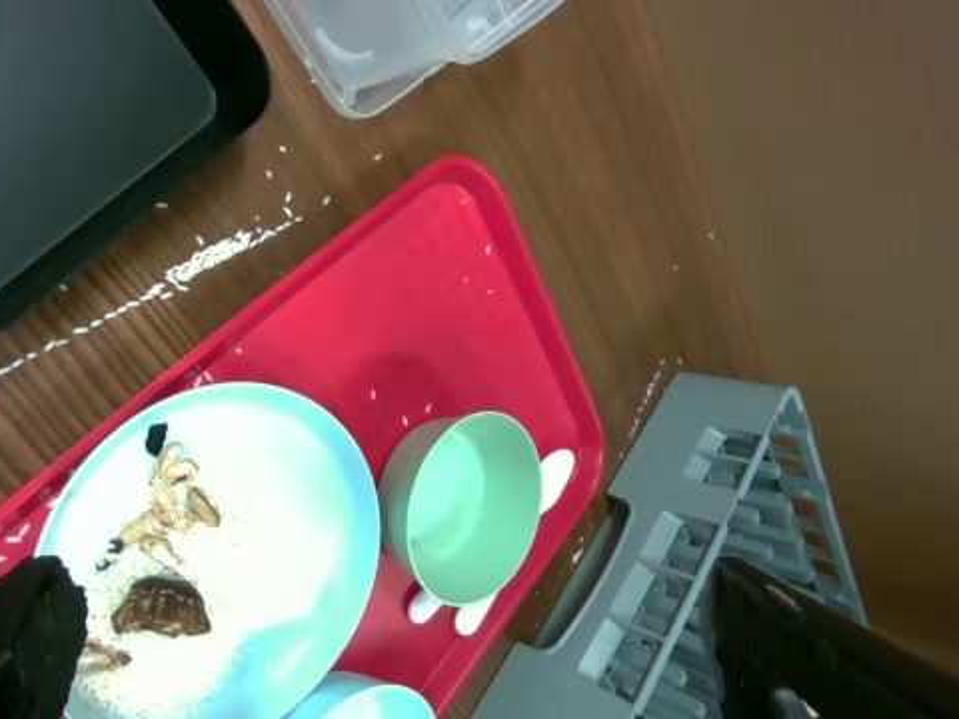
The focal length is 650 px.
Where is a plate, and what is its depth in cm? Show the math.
Pixel: (254, 502)
Edges: (38, 550), (378, 550)
Apparent span = 378 - 38 = 340 px
Physical span ≈ 17.5 cm
Distance from the camera = focal length * physical span / apparent span = 650 * 17.5 / 340 = 33.5 cm
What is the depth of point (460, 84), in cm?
43.1
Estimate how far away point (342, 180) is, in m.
0.377
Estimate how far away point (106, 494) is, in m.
0.293
